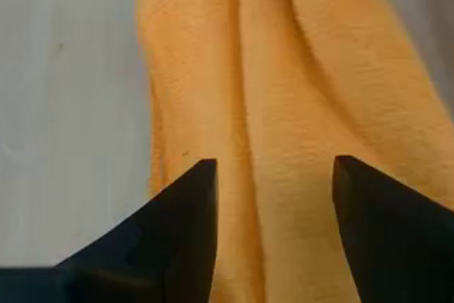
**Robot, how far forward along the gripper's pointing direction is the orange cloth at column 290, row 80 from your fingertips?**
The orange cloth at column 290, row 80: 3.0 cm.

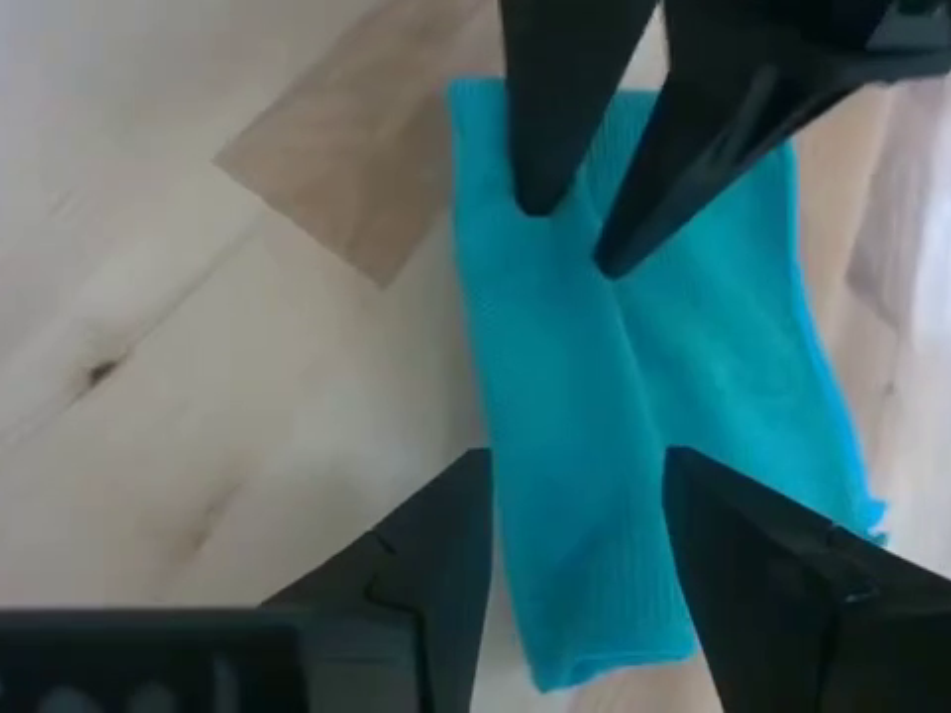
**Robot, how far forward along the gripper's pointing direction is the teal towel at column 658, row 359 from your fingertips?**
The teal towel at column 658, row 359: 7.4 cm.

